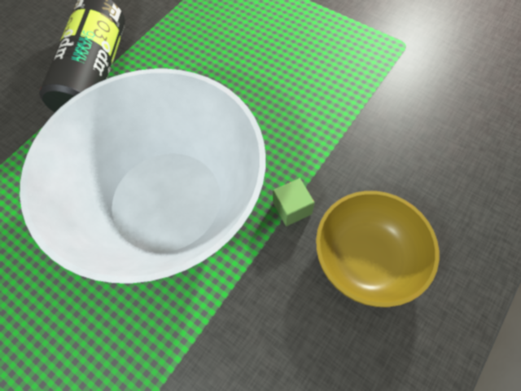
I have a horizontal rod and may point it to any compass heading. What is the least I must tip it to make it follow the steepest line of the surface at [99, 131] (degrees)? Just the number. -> 61
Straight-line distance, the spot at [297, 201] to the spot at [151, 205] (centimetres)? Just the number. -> 14
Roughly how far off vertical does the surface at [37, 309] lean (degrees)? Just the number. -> 90
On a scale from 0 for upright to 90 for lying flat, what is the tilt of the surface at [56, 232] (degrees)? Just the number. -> 27
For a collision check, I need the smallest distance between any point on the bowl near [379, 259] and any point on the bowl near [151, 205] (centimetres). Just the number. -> 6
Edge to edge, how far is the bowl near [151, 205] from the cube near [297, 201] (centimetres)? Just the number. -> 3
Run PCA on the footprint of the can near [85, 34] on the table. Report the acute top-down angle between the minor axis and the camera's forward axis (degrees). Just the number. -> 85
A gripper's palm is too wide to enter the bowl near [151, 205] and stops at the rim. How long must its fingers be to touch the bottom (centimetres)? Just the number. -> 7
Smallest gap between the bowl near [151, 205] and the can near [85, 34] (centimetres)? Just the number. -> 4
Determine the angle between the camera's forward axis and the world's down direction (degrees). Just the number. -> 26
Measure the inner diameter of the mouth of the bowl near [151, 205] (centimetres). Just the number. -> 18
